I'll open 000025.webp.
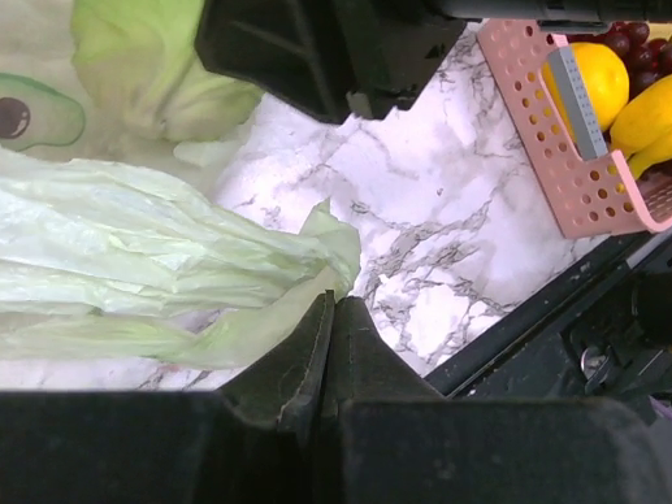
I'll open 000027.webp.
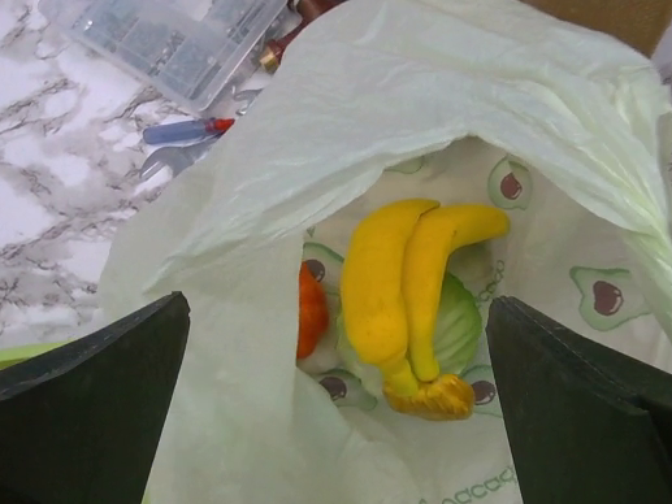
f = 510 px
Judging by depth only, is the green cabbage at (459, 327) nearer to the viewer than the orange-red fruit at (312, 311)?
Yes
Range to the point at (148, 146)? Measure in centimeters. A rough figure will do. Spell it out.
Forty-eight centimetres
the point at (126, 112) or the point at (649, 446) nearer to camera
The point at (649, 446)
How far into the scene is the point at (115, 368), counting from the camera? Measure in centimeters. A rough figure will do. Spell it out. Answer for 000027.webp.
Ten centimetres
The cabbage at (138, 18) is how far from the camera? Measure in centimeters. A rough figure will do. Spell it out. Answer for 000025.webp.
Twenty-three centimetres
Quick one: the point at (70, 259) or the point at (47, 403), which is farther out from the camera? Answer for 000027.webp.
The point at (70, 259)
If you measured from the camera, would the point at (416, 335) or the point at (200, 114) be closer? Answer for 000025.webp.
The point at (200, 114)
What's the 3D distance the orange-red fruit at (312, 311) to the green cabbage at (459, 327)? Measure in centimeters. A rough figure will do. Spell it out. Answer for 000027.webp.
Twelve centimetres
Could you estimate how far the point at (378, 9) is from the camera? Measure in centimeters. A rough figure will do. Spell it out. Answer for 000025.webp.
Twelve centimetres
